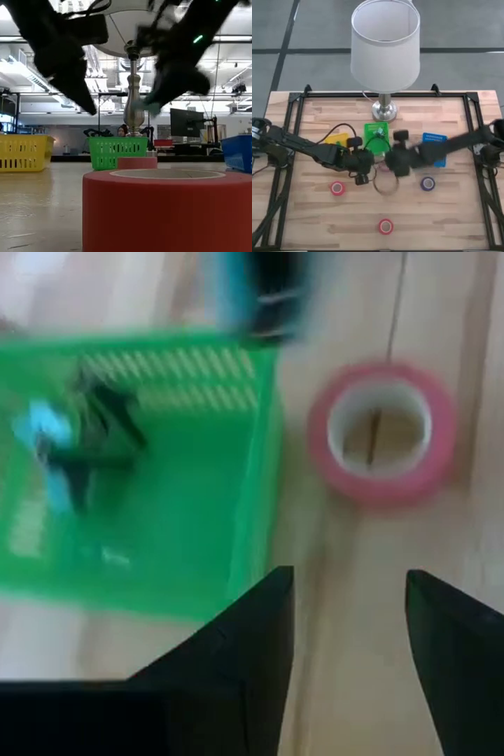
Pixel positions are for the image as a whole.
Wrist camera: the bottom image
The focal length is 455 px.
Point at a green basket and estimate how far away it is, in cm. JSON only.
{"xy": [194, 532], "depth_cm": 22.3}
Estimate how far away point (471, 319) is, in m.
0.212
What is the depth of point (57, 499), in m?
0.213
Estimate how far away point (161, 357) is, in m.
0.194
